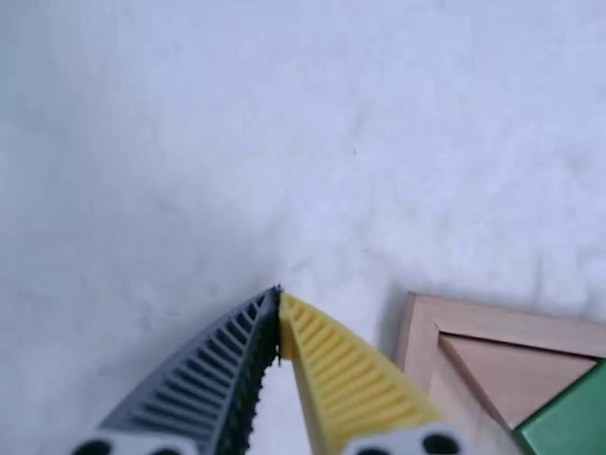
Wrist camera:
camera depth of the surface at x=224, y=105	12.1cm.
the surface at x=217, y=196 depth	12.1cm.
the surface at x=300, y=75 observed depth	12.2cm.
the surface at x=588, y=412 to the surface at x=496, y=421 straight line	2.4cm.
direct distance the surface at x=300, y=75–the surface at x=224, y=105	2.3cm.
the surface at x=41, y=201 camera range	11.9cm.
